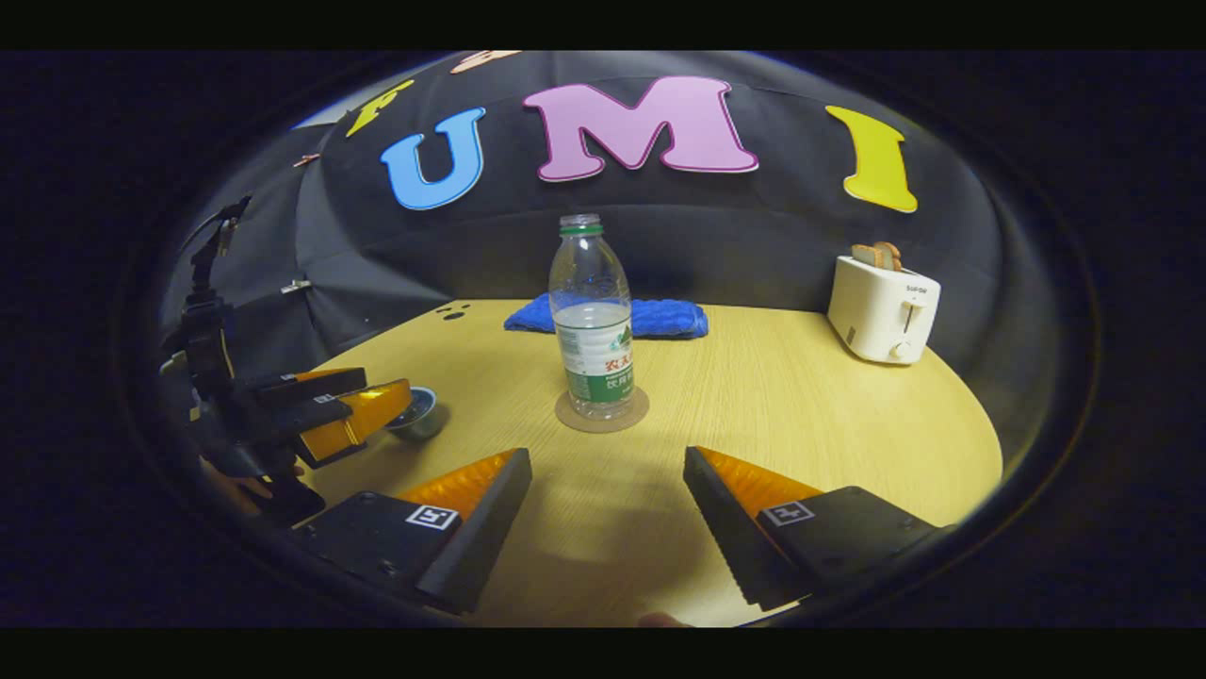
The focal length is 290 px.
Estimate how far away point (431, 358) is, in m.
0.415
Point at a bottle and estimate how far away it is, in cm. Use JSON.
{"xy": [588, 284], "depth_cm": 20.0}
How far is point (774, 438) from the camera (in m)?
0.219
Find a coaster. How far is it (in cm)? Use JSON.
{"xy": [588, 425], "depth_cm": 26.1}
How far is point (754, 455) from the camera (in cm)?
20.7
